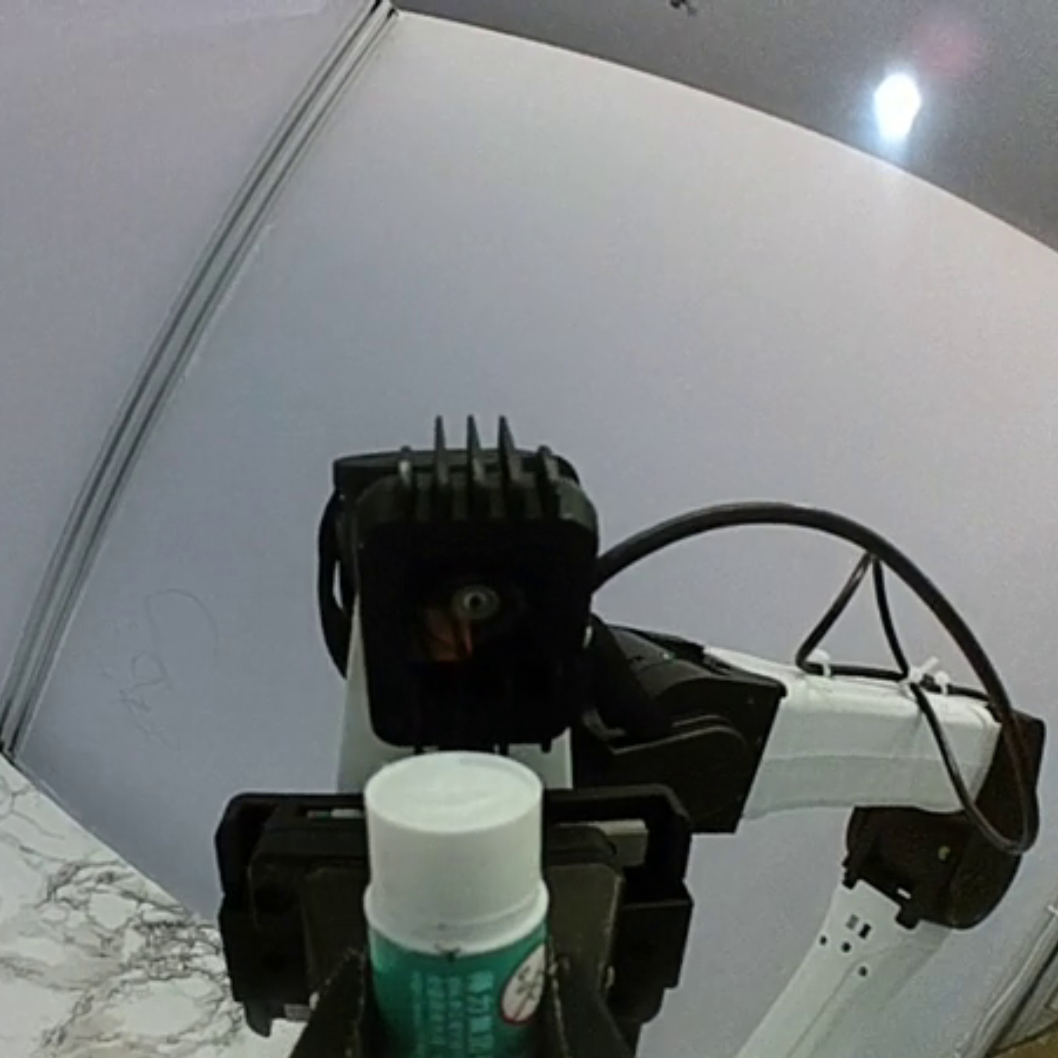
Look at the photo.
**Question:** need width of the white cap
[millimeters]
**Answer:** The breadth of the white cap is about 16mm.

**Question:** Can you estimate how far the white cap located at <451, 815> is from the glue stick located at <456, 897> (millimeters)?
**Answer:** The estimated distance from the white cap located at <451, 815> to the glue stick located at <456, 897> is 8mm.

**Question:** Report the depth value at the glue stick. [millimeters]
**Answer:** Seen from the camera, the glue stick lies at a depth of 69mm.

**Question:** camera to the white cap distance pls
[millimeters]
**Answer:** The white cap has a depth from the camera of 71mm.

